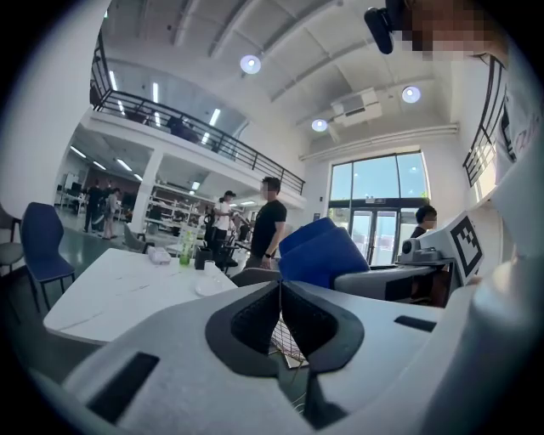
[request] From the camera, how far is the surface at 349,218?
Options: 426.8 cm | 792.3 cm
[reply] 426.8 cm
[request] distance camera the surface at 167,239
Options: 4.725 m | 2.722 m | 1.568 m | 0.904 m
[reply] 2.722 m
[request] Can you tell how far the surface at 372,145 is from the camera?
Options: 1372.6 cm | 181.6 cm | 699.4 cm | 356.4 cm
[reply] 356.4 cm
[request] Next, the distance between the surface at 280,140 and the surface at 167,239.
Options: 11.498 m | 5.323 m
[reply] 5.323 m
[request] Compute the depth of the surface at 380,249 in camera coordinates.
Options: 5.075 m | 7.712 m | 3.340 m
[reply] 3.340 m
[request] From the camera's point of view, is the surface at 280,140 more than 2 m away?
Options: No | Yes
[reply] Yes
